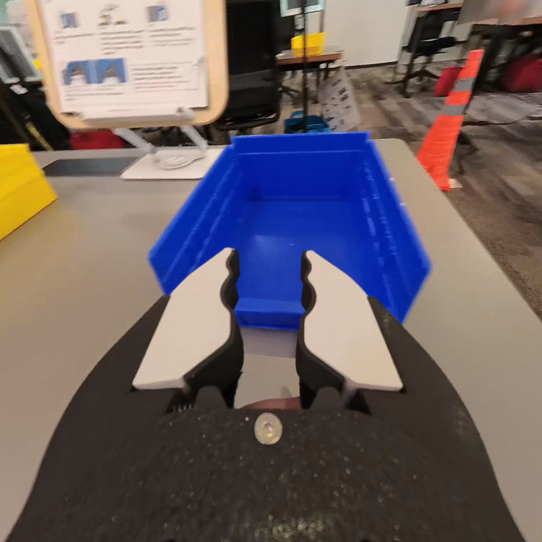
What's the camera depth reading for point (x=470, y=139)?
7.0 feet

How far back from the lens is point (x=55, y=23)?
1.3 feet

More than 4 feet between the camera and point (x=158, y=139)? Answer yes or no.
yes

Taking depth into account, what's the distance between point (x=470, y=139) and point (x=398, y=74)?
10.3 feet

